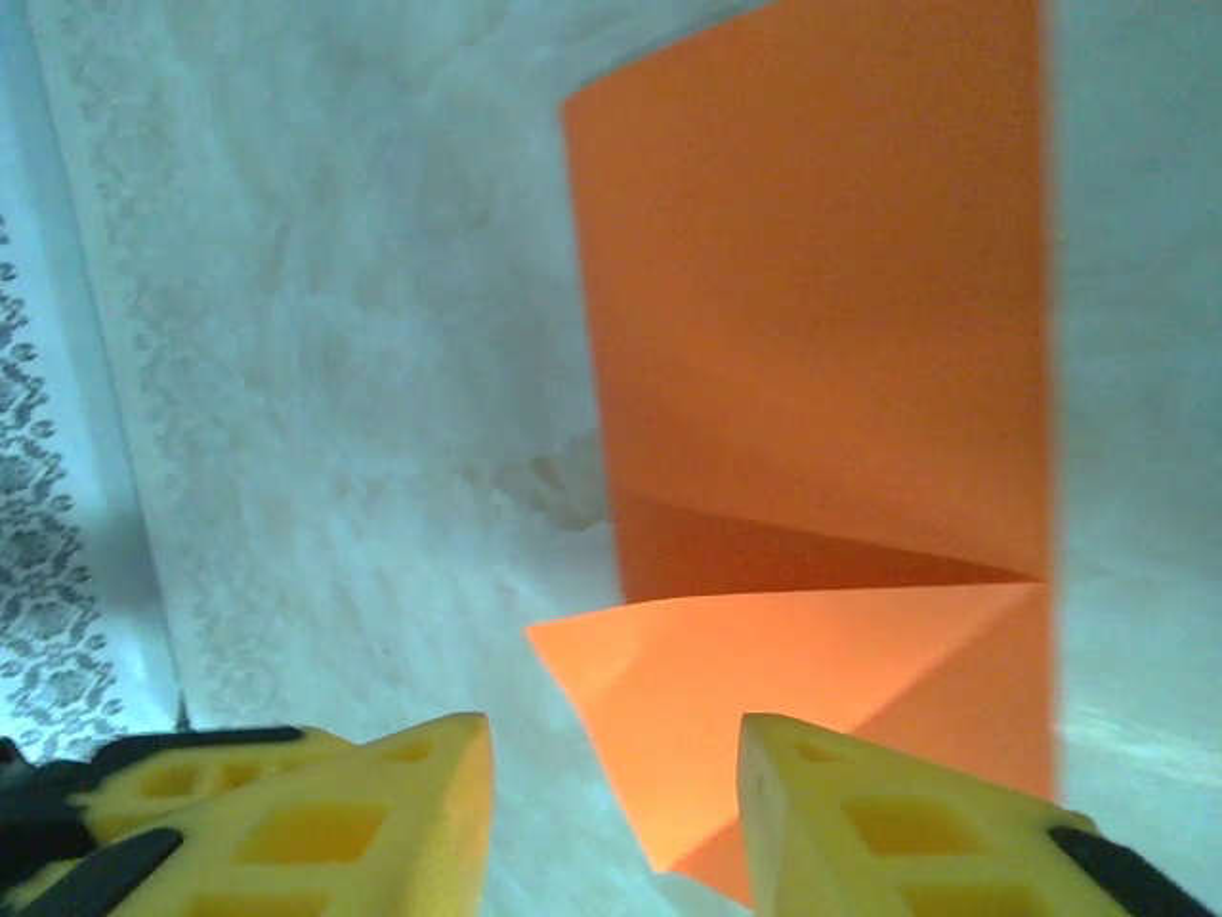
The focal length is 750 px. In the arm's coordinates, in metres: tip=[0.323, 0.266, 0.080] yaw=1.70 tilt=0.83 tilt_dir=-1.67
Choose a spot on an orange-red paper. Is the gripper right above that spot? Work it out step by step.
Orange-red paper: pixel (808, 186)
Going straight down, the gripper lands at: (886, 583)
Gap right in the picture ≈ -0.021 m
Gap up in the picture ≈ 0.070 m
Picture right, in the arm's axes = (cos(yaw), sin(yaw)) = (cos(1.70), sin(1.70)) = (-0.129, 0.992)
Picture up, in the arm's axes = (-sin(yaw), cos(yaw)) = (-0.992, -0.129)
Move = gap right × picture right + gap up × picture up = -0.021 × (-0.129, 0.992) + 0.070 × (-0.992, -0.129) = (-0.067, -0.030) m
New position = tip + move = (0.323, 0.266) + (-0.067, -0.030) = (0.256, 0.236) m
Distance to move = √((-0.067)² + (-0.030)²) = 0.073 m
Lined up (within 0.02 m)? 0.073 ≥ 0.02, so no
